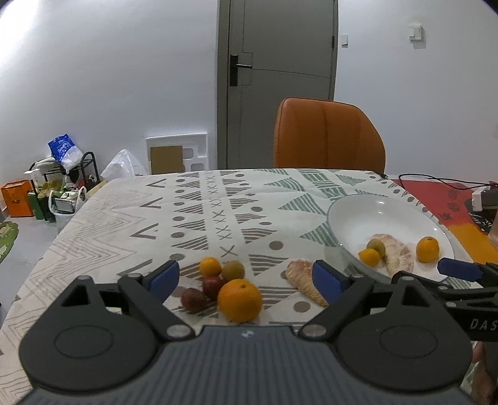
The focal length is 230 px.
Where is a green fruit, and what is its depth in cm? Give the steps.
Position in the image: (233, 269)
Edges: (221, 272), (244, 268)
Size in the image = sqrt((244 - 221)^2 + (272 - 268)^2) = 23 px
True size ≈ 2.5 cm
Distance = focal length * true size / size in the image = 230 * 2.5 / 23 = 25.0 cm
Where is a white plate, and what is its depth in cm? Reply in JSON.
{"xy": [351, 212], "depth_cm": 33.3}
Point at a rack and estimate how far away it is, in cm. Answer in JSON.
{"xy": [59, 183], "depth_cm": 139.6}
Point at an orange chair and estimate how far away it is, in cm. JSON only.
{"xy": [328, 134], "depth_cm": 77.8}
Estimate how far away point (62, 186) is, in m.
1.34
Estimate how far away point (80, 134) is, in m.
1.39
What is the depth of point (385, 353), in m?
0.04
